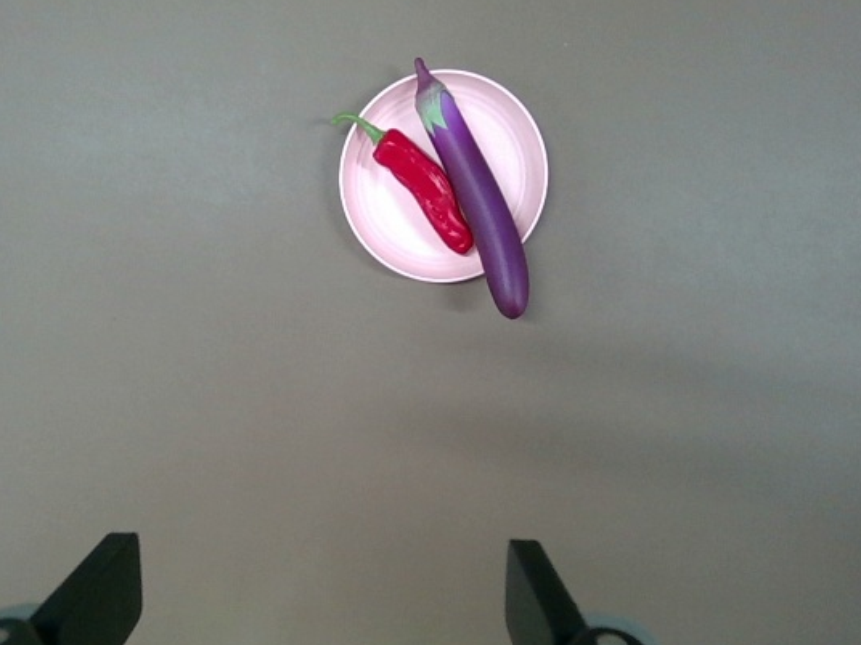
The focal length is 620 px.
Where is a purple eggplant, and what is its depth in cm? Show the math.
Location: (481, 201)
Opposite edges: (423, 61), (524, 310)
Apparent size = sqrt((524 - 423)^2 + (310 - 61)^2) = 269 px
Actual size ≈ 24.8 cm
Depth = focal length * actual size / apparent size = 620 * 24.8 / 269 = 57.2 cm
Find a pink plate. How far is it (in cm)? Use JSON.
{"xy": [387, 222], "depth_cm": 62.1}
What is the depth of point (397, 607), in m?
0.695
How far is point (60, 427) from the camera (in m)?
0.677
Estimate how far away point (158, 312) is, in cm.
65.2
